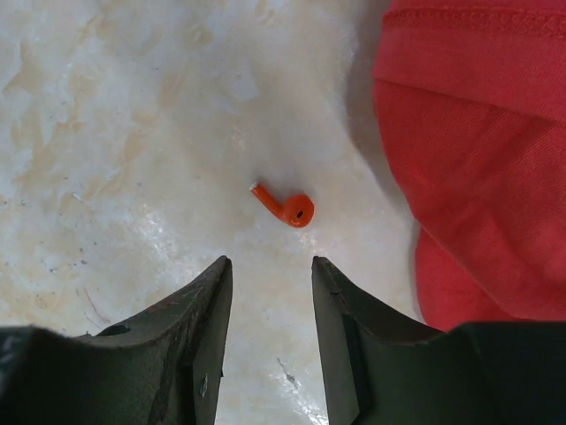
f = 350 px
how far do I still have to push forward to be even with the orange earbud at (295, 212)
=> 0.025 meters
